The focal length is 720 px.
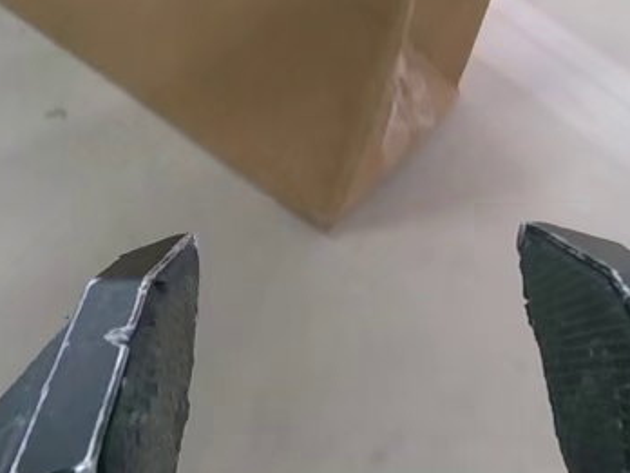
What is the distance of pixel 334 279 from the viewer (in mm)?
221

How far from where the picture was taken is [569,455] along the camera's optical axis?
9.0cm

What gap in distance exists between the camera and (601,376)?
0.260 feet

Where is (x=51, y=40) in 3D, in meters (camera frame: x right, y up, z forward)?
(-0.102, 0.076, 0.267)

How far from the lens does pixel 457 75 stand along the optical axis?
283 mm

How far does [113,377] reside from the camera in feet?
0.22

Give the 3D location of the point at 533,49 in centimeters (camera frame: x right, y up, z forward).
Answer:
(10.0, 8.6, 32.3)

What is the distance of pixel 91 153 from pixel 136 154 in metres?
0.01

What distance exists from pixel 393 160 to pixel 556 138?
7.7cm

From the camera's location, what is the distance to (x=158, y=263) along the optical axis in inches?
3.31

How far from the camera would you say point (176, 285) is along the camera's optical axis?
0.294 ft

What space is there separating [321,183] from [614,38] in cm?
20.4

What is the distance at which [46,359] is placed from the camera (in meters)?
0.07

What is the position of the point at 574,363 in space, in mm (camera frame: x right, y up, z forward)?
(31, -15, 87)

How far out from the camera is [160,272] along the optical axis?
0.08m

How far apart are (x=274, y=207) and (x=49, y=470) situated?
17.8 centimetres
